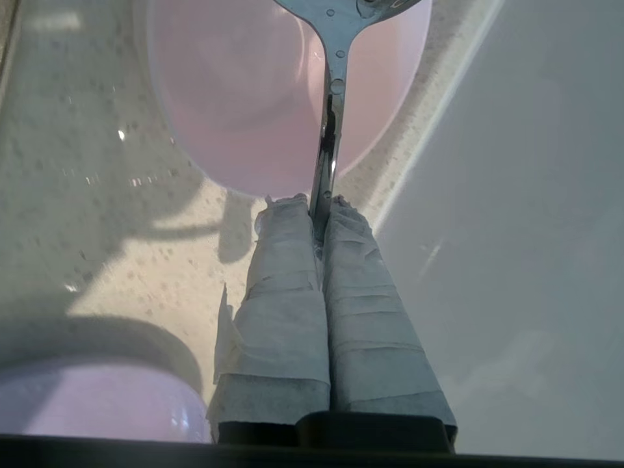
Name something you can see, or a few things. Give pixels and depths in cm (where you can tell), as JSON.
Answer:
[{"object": "pink bowl", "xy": [246, 85], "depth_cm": 18.8}, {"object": "spoon", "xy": [334, 78]}]

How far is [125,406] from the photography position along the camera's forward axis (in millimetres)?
227

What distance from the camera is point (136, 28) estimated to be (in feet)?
0.52

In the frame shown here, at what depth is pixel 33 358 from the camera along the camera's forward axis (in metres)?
0.19

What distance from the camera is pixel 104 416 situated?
22.3 cm
